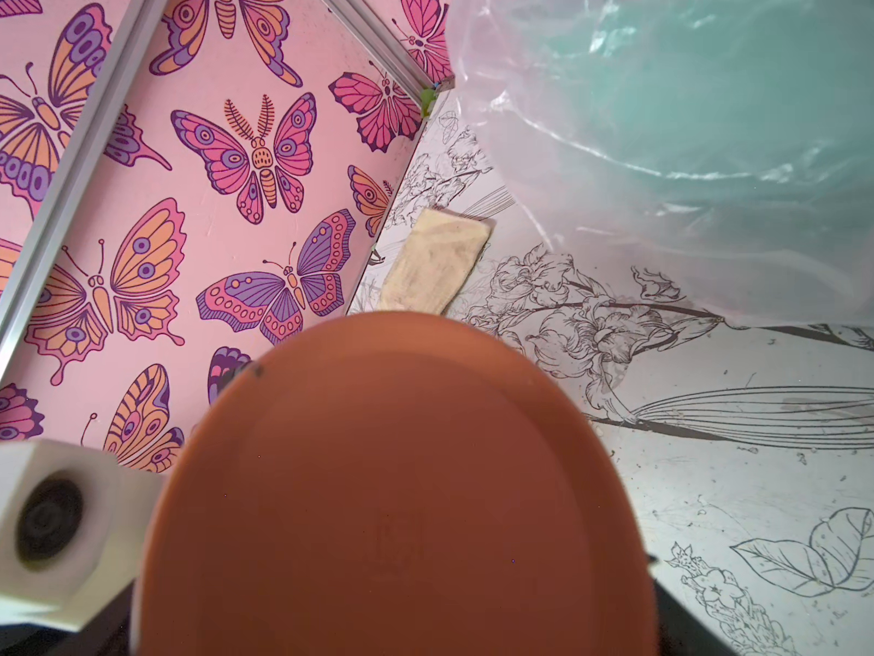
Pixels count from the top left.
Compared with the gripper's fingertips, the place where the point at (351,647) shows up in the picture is lower.
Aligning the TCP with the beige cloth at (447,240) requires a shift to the right.
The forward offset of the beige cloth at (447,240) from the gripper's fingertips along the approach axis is 42.1 centimeters.
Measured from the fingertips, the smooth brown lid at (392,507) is 3.7 centimeters away.
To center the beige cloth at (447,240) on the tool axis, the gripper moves 7.4 centimeters right and 4.0 centimeters down.
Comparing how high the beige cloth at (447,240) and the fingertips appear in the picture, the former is higher.
